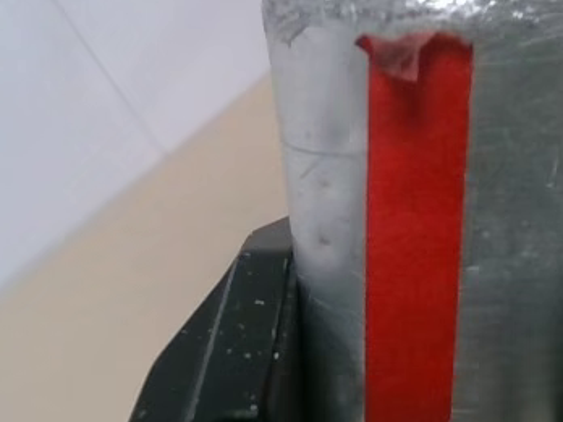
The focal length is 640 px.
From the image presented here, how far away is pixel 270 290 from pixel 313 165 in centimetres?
1.5

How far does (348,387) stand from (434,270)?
0.019 metres

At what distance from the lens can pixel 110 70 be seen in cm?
58.3

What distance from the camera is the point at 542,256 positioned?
2.29 inches

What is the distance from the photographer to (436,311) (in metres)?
0.060

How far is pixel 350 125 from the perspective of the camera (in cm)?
5.9

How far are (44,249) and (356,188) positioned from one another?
532 millimetres

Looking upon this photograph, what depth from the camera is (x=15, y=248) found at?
53.9cm

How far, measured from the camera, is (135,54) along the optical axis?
1.960ft

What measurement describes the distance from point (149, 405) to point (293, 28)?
0.038 meters

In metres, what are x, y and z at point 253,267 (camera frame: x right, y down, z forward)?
(-0.003, 0.006, 0.074)

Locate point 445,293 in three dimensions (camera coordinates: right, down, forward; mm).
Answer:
(16, 8, 59)

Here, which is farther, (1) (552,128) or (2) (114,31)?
(2) (114,31)

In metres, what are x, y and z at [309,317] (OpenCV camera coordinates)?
(0.003, 0.012, 0.071)

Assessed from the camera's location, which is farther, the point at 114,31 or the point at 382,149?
the point at 114,31

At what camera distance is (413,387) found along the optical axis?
0.064 m

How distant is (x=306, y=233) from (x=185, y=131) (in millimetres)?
573

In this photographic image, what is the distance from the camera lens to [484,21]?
5.3 cm

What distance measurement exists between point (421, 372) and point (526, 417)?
1.3 cm

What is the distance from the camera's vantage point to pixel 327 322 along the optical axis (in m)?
0.069

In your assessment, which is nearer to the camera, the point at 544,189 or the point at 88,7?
the point at 544,189
